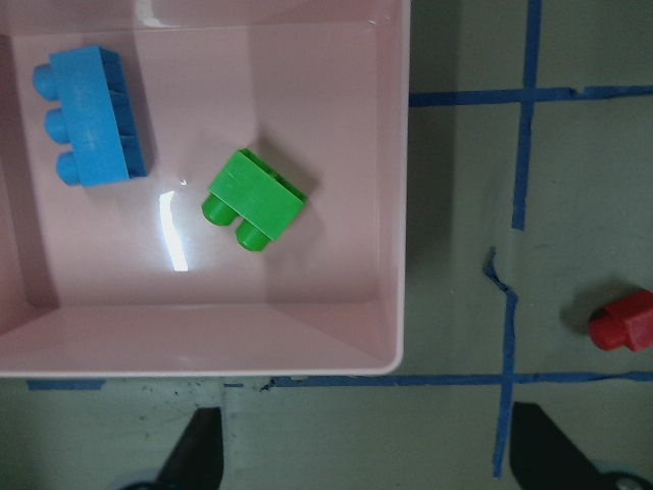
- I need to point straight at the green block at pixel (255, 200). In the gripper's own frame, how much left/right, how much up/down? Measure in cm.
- left by 6.6 centimetres and up by 6.9 centimetres
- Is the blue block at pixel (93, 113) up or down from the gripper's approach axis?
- up
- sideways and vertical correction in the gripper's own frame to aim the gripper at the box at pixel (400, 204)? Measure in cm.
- right by 3.0 centimetres and up by 6.8 centimetres
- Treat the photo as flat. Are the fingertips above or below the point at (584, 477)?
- above
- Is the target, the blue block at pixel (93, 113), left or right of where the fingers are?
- left
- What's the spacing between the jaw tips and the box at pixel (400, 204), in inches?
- 5.8 inches
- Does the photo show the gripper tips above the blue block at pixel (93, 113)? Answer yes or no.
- no
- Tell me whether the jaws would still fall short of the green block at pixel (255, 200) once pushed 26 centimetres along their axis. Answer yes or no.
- no
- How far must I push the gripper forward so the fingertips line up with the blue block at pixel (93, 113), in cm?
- 19.2 centimetres
